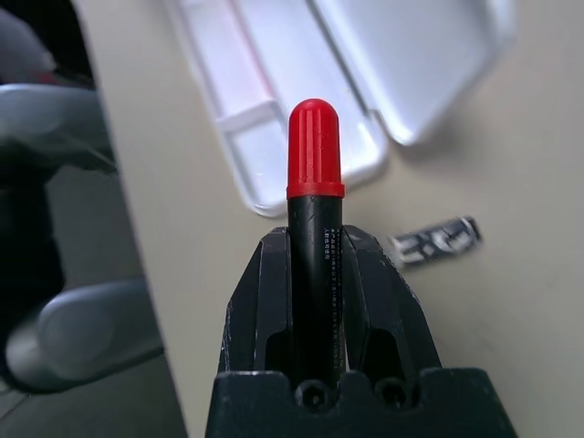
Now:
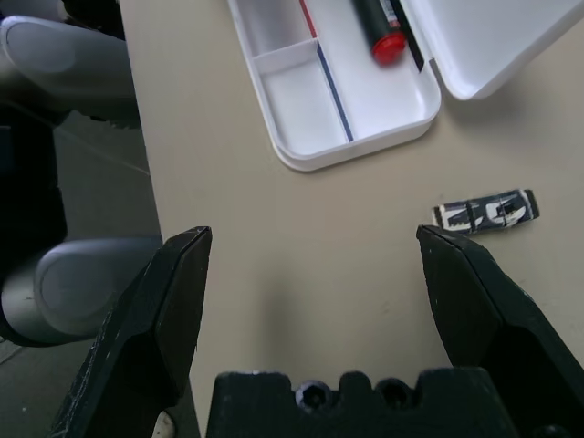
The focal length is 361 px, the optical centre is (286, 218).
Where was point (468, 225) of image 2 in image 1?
[420, 256]
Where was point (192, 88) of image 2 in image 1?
[168, 149]
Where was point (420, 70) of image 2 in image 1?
[366, 119]
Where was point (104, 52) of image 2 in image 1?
[89, 108]
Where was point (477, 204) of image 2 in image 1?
[424, 234]
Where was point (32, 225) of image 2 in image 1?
[32, 279]
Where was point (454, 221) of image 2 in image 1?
[407, 251]
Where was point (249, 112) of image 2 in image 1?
[220, 167]
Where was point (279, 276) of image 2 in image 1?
hidden
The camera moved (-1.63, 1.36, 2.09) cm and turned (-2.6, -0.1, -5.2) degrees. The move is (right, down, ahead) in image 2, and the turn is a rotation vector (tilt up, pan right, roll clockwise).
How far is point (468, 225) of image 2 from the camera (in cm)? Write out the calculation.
In image 1: (420, 256)
Lens distortion: small
Without the rotation = (420, 256) rotated by (2.6, 0.1, 5.2) degrees = (417, 251)
Shift in x = 417 - 468 = -51 px
Pixels from centre = 417 - 286 = 131 px
Depth = (focal length · move right - pixels from centre · move ahead) / shift = (361 · (-1.63) - 131 · 2.09) / (-51) = (-588.43 - 273.79) / (-51) = -862.22 / (-51) = 16.9 cm
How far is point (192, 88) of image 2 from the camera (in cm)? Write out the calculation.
In image 1: (168, 149)
Lens distortion: small
Without the rotation = (168, 149) rotated by (2.6, 0.1, 5.2) degrees = (175, 121)
Shift in y = 121 - 88 = 33 px
Pixels from centre = 121 - 218 = -97 px
Depth = (focal length · move down - pixels from centre · move ahead) / shift = (361 · 1.36 - (-97) · 2.09) / 33 = (490.96 - (-202.73)) / 33 = 693.69 / 33 = 21.0 cm
